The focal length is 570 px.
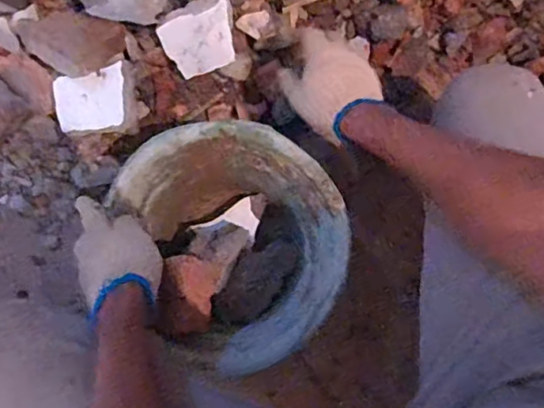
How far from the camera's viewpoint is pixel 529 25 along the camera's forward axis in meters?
0.79

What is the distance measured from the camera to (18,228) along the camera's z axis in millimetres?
762

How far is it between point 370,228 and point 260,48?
0.953 ft

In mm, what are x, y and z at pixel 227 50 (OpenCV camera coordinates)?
(-56, -194, 722)

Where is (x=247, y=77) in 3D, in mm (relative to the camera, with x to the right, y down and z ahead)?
(-33, -172, 778)

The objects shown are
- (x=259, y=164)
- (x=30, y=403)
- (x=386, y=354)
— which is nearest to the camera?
(x=30, y=403)

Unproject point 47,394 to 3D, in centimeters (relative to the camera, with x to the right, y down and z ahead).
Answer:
(-17.4, 14.7, 44.2)

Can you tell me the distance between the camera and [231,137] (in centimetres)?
63.7

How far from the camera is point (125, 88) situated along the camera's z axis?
706mm

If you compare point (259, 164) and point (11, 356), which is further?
point (259, 164)

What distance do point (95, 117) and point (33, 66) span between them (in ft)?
0.37

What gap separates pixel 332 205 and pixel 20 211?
42.2 cm

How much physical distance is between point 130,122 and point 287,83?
21.0 cm

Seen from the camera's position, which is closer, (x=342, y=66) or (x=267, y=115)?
(x=342, y=66)

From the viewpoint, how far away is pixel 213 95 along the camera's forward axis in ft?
2.57

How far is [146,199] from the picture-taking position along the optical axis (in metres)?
0.66

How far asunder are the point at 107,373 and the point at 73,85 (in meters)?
0.40

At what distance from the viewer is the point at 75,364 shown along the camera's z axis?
0.45 m

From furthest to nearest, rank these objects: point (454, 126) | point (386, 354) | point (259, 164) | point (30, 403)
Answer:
point (386, 354)
point (259, 164)
point (454, 126)
point (30, 403)

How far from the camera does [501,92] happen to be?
56.5 centimetres

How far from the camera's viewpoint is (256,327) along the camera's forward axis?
633mm

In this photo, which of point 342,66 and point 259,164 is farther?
point 259,164

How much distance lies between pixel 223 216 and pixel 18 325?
1.031 feet
